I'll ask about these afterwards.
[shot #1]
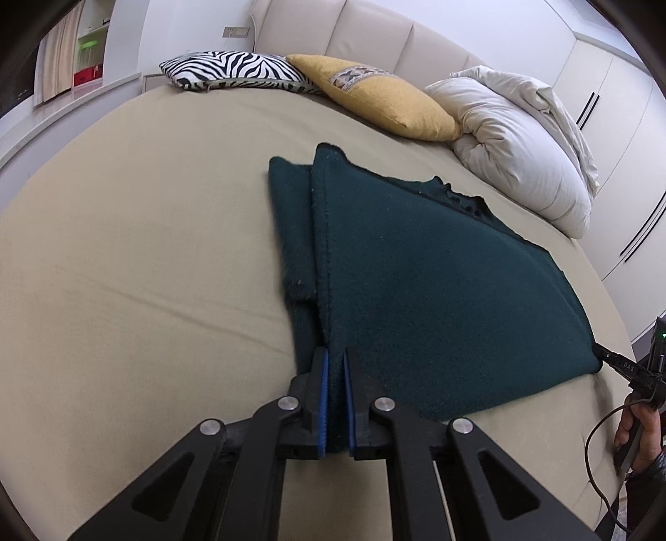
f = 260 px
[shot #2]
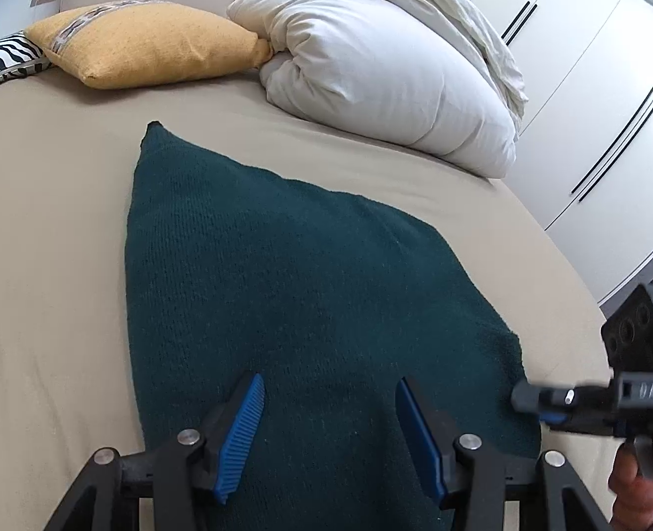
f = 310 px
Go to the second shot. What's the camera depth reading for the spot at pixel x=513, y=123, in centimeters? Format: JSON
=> {"answer_cm": 53.4}
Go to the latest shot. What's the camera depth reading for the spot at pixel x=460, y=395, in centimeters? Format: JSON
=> {"answer_cm": 16.4}
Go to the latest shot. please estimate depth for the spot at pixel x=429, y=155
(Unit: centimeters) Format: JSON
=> {"answer_cm": 54.5}
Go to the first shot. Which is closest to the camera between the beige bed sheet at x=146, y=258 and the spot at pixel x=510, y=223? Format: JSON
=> {"answer": "beige bed sheet at x=146, y=258"}
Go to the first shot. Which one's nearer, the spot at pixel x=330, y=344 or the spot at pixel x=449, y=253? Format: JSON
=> {"answer": "spot at pixel x=330, y=344"}
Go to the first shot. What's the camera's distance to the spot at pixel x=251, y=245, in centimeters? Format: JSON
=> {"answer_cm": 14.9}
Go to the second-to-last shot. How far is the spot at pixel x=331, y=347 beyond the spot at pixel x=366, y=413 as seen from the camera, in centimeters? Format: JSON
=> {"answer_cm": 4.3}
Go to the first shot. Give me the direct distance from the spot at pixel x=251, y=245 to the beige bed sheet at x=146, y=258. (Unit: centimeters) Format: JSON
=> {"answer_cm": 6.6}
